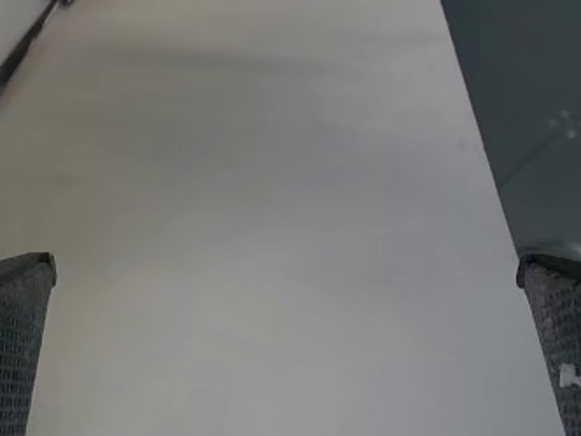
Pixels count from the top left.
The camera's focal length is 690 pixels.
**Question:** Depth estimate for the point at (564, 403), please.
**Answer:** 9.5cm.

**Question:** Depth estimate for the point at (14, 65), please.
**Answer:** 35.1cm.

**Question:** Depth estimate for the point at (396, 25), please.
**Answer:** 40.5cm.

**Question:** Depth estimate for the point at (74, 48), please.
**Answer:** 36.6cm.

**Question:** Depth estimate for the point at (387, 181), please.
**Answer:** 33.2cm.

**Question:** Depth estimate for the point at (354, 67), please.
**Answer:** 37.9cm.

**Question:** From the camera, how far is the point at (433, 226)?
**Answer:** 31.8cm.

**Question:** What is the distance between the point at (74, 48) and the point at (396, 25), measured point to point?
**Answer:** 18.2cm.

